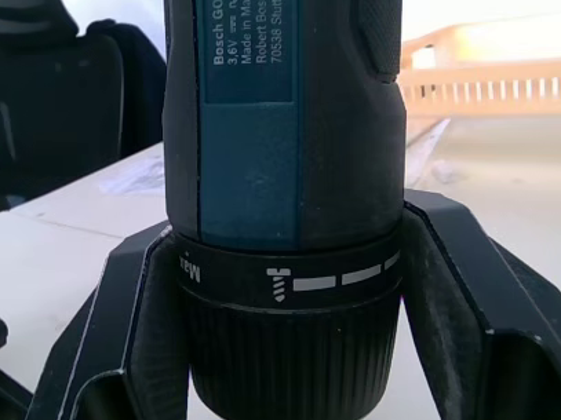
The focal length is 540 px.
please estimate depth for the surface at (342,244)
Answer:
Roughly 3.0 inches.
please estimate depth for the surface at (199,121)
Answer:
Roughly 2.9 inches.
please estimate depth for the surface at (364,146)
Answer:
Roughly 2.9 inches.
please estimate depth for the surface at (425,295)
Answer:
Roughly 3.1 inches.
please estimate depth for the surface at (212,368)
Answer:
Roughly 3.4 inches.
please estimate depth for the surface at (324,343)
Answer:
Roughly 3.1 inches.
